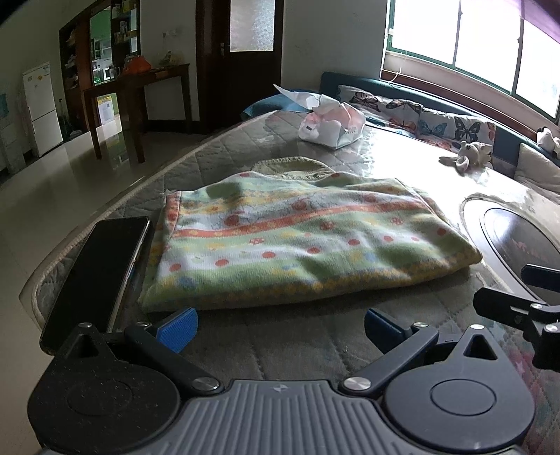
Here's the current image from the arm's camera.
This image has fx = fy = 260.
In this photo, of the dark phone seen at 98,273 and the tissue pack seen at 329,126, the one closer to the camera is the dark phone.
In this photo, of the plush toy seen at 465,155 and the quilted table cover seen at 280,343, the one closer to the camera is the quilted table cover.
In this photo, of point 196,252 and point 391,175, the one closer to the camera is point 196,252.
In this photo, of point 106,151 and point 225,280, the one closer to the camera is point 225,280.
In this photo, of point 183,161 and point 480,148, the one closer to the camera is point 183,161.
